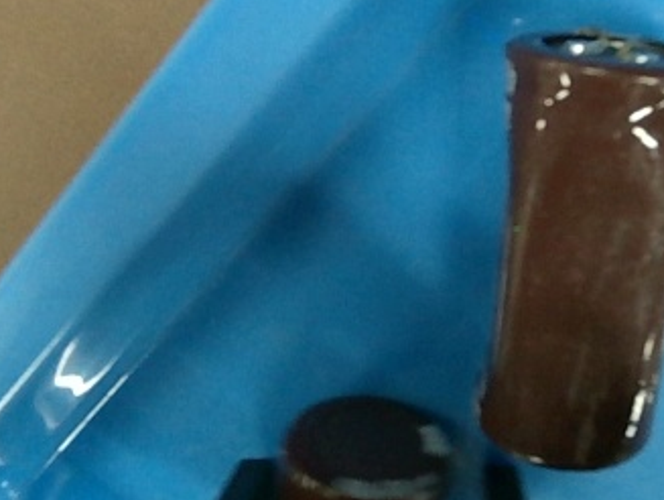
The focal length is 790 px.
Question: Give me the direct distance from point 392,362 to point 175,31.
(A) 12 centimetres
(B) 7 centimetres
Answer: B

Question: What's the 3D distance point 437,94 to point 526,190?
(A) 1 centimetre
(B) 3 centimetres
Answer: B

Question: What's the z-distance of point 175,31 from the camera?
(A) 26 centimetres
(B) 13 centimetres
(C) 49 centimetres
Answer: B

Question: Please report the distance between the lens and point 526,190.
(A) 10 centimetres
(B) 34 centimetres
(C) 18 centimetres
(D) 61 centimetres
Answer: A

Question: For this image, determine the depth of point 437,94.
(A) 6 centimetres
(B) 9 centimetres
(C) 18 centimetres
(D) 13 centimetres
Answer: D

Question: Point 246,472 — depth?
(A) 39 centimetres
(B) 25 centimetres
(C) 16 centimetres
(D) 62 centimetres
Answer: C

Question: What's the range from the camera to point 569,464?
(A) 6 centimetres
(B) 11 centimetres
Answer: B

